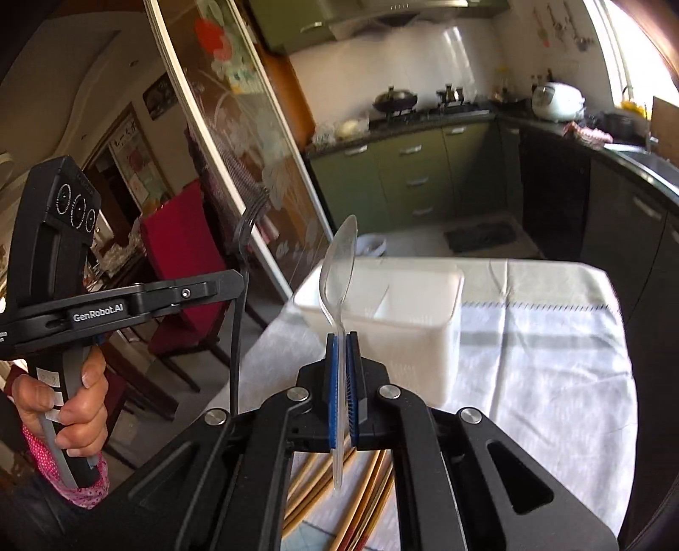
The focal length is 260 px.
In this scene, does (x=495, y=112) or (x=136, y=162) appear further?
(x=136, y=162)

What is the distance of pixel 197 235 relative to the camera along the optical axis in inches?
40.85

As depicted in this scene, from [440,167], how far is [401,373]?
62.70 inches

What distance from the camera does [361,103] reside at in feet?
5.58

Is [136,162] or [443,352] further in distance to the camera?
[136,162]

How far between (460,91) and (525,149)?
2.341 ft

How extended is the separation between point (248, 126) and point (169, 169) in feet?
6.51

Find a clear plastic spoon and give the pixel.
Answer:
[338,271]

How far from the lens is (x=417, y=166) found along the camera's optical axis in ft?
4.91

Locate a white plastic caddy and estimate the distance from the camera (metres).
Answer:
(408, 335), 0.182 metres

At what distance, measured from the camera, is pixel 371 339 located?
210mm

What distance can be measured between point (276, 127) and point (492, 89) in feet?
5.64

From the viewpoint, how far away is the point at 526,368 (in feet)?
0.80

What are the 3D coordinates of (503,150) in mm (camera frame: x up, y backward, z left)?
(829, -1276, -1063)

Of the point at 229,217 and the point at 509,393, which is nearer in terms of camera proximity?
the point at 509,393

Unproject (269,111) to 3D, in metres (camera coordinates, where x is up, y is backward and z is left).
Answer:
(0.941, -1.204, 0.375)

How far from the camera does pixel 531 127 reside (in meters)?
0.83

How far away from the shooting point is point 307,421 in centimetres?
7.4

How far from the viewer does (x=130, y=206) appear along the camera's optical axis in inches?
102.65
